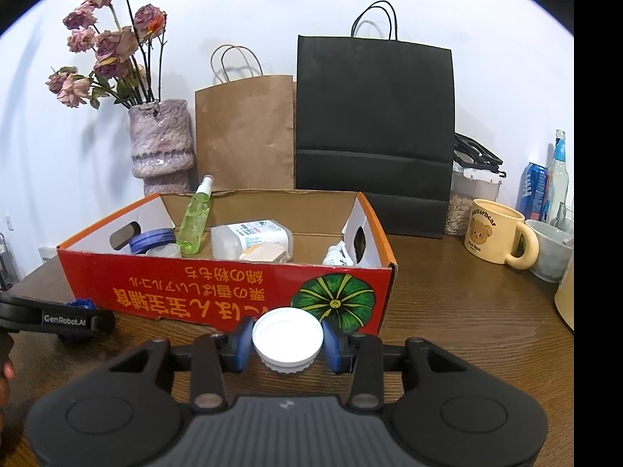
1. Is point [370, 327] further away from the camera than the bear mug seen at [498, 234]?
no
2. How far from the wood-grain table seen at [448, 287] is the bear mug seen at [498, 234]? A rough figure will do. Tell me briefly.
About 14 cm apart.
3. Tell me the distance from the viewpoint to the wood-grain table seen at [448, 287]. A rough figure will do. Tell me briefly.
27 cm or so.
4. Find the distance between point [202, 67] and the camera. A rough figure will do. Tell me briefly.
Roughly 44 cm from the viewpoint.
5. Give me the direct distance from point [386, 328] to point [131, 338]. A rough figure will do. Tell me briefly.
Around 22 cm.
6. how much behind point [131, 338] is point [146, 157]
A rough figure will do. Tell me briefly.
Approximately 22 cm.
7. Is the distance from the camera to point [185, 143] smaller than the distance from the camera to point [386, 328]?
no
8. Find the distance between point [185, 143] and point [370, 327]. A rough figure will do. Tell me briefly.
I'd say 47 cm.
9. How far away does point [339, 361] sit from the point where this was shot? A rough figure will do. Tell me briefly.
9 cm from the camera.
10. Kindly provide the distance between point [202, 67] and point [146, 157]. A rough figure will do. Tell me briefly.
Just about 24 cm.
